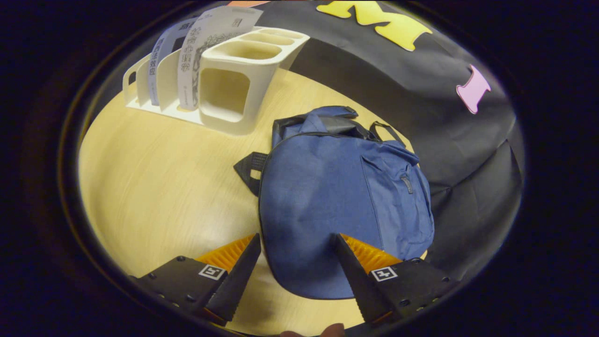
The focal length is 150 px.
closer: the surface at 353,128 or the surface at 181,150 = The surface at 181,150.
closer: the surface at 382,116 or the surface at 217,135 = The surface at 217,135.
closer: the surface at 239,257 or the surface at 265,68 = The surface at 239,257.
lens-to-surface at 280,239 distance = 17cm.
